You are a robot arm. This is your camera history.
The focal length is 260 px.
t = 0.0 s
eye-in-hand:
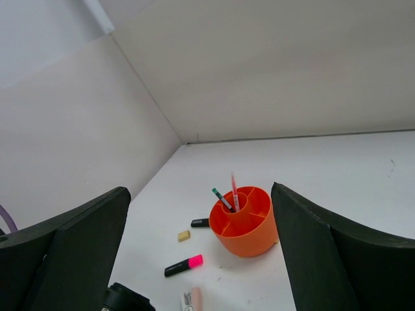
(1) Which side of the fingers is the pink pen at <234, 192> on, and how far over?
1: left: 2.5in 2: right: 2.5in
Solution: 2: right: 2.5in
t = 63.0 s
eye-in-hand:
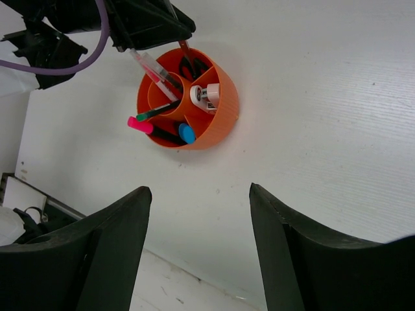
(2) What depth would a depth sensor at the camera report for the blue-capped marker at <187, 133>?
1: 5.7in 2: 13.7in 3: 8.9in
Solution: 2: 13.7in
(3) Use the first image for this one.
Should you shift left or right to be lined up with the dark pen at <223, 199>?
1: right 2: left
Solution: 1: right
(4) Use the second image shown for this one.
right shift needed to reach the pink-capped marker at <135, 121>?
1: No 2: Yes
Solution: 1: No
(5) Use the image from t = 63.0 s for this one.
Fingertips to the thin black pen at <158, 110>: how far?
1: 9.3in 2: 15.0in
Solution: 1: 9.3in
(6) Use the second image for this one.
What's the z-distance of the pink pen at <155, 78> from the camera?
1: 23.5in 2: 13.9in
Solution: 2: 13.9in
